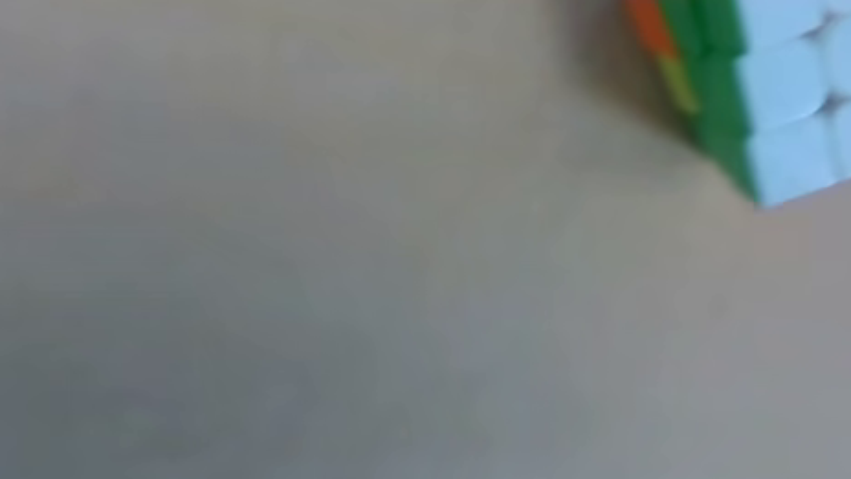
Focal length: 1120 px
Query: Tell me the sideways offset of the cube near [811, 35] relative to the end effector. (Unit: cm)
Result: right: 8.5 cm
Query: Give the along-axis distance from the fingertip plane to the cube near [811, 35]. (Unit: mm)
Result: approximately 135 mm
